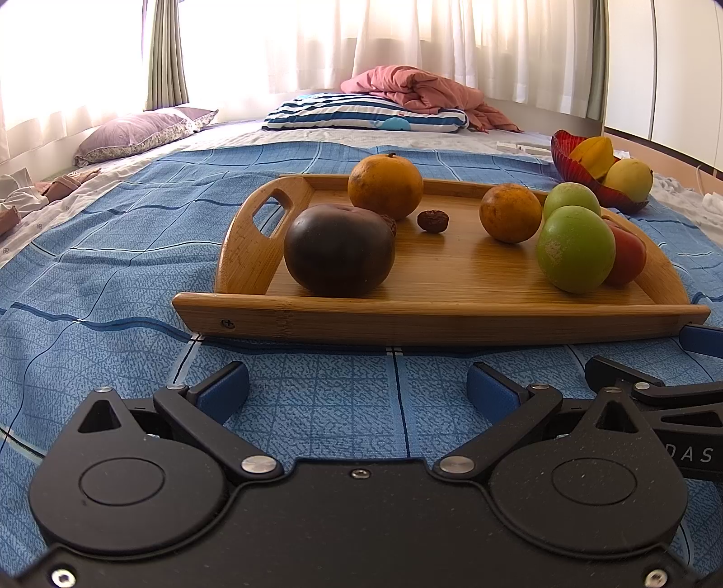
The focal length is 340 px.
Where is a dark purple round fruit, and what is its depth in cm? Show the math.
Position in the image: (337, 248)
Edge pixels: (284, 250), (394, 250)
Apparent size = 394 - 284 = 110 px
Real size ≈ 6.1 cm
Depth = focal length × real size / apparent size = 340 × 6.1 / 110 = 18.9 cm
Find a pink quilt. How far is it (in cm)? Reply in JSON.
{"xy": [418, 90], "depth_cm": 98.9}
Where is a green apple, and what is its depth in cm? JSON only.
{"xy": [576, 244], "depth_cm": 17.8}
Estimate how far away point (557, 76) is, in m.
1.310
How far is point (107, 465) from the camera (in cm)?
4.8
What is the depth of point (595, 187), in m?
0.422
